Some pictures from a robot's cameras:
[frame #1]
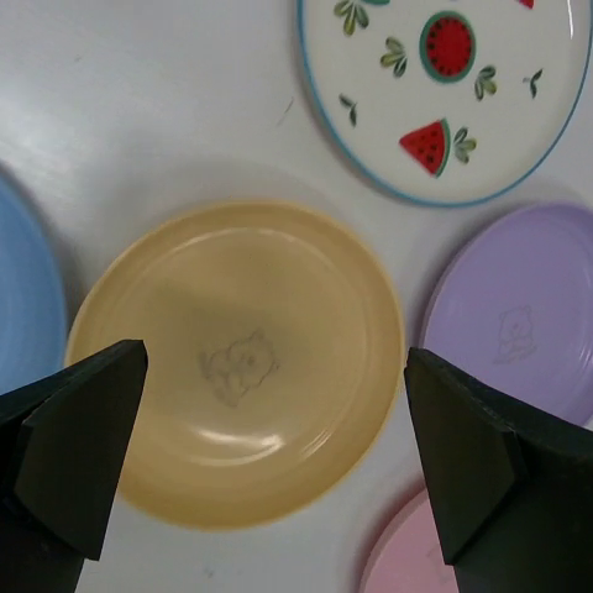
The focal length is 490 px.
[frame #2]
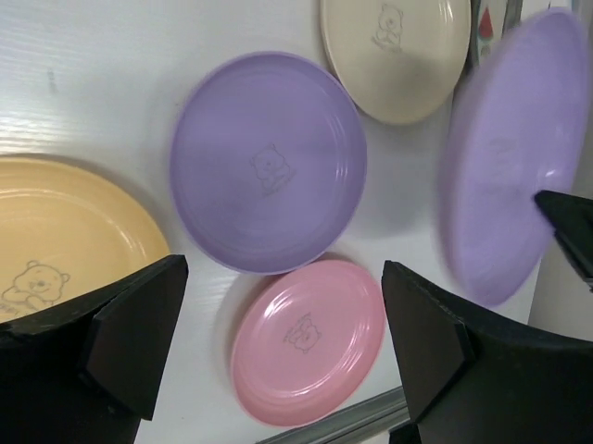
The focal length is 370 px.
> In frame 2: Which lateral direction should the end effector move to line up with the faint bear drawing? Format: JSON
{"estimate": "left"}
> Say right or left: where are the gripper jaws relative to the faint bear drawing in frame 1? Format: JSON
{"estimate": "left"}
